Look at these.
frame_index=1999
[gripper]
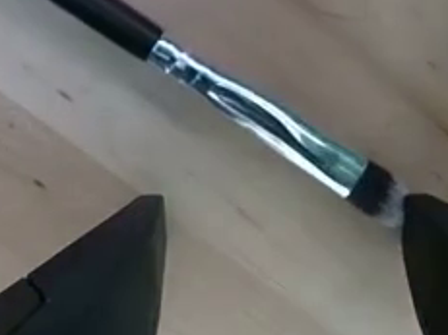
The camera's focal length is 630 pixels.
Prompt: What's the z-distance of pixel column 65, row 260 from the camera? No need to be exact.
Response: It's about 0.08 m away.

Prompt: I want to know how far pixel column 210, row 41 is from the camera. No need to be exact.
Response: Close to 0.10 m.

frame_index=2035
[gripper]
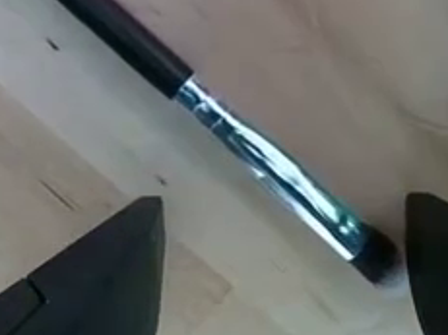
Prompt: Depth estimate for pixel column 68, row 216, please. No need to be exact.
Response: I'd say 0.11 m.

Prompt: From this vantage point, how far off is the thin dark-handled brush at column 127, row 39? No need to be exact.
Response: Depth: 0.10 m.

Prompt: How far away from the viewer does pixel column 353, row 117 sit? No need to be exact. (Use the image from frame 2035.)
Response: That's 0.10 m.

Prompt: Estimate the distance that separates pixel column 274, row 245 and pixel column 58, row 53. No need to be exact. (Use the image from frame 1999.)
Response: roughly 0.05 m

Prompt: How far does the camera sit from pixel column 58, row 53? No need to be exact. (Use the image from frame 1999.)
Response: Roughly 0.10 m.

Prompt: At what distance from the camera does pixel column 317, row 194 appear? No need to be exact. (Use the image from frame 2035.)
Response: I'd estimate 0.11 m.

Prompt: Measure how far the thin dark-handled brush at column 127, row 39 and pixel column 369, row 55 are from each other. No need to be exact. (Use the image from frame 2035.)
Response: roughly 0.04 m

